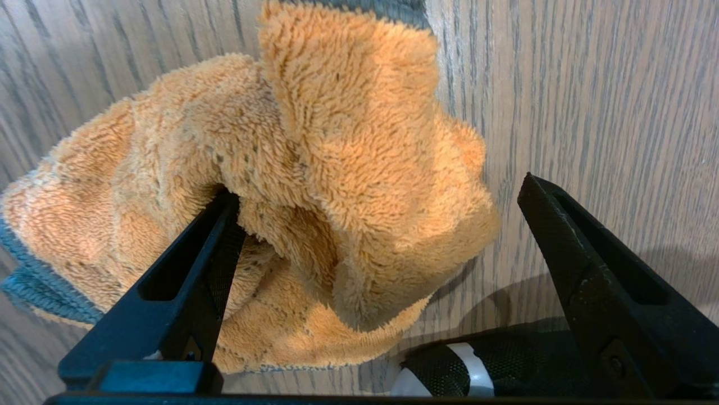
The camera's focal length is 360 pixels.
- Which of these is closer to the viewer: the spot at pixel (113, 72) or the spot at pixel (542, 31)?
- the spot at pixel (113, 72)
- Work out how far the spot at pixel (276, 366) is from the camera's viewpoint.
- approx. 15 centimeters
- The spot at pixel (509, 196) and the spot at pixel (130, 29): which is further from the camera?
- the spot at pixel (509, 196)
- In three-dimensional space, how far apart are the spot at pixel (113, 72) and the spot at pixel (491, 275)?
- approx. 19 centimeters
- Which is farther away in this picture, the spot at pixel (287, 298) or the spot at pixel (491, 275)?
- the spot at pixel (491, 275)
- How far is the spot at pixel (542, 31) from the spot at pixel (509, 196)?
- approx. 7 centimeters
- What distance separates the spot at pixel (130, 29) from the spot at pixel (276, 366)?
- approx. 14 centimeters
